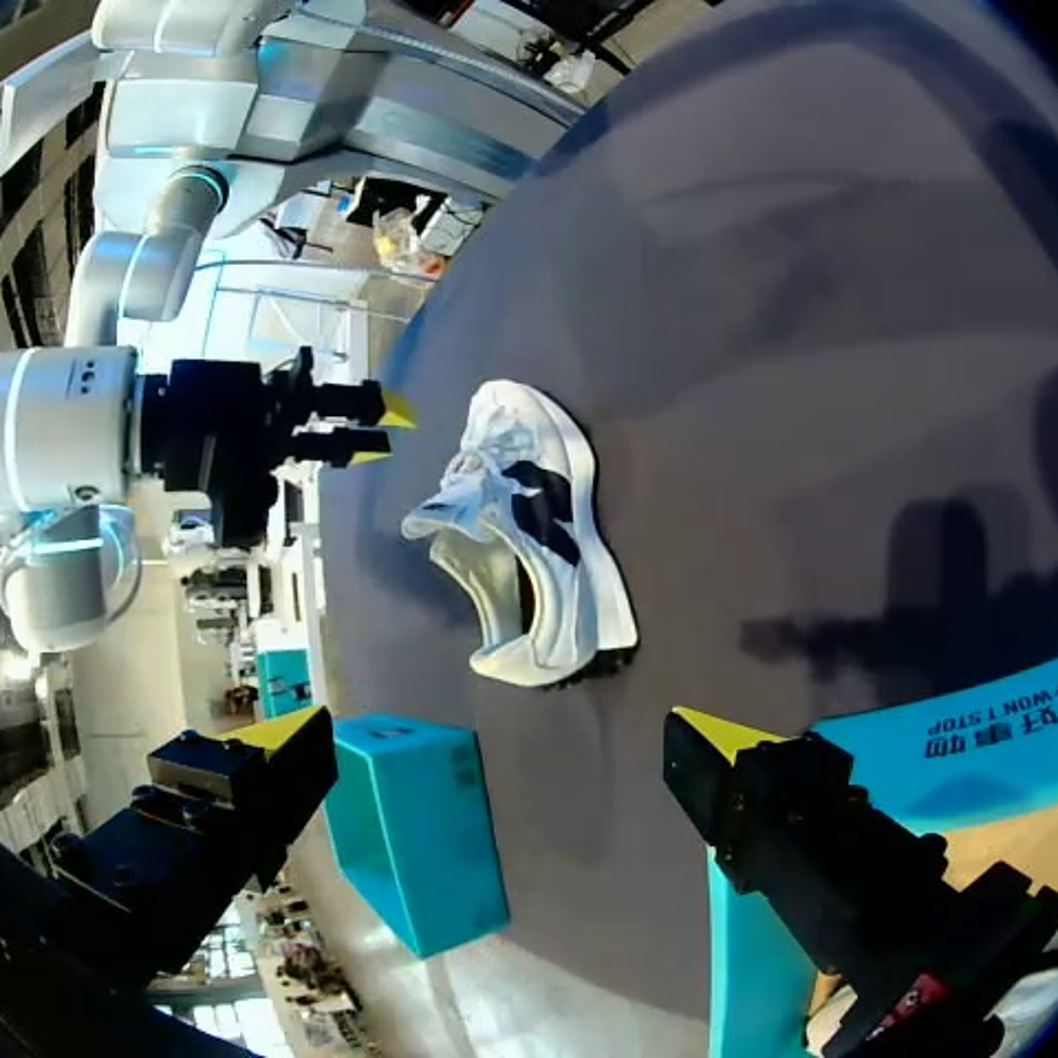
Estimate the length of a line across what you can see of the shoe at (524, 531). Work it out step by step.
Physical size ≈ 13.4 cm
Opposite edges: (431, 555), (593, 515)
Size in the image = √((593 - 431)² + (555 - 515)²) = 167 px
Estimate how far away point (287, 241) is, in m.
2.479
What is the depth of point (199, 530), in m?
3.554
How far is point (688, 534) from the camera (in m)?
0.315
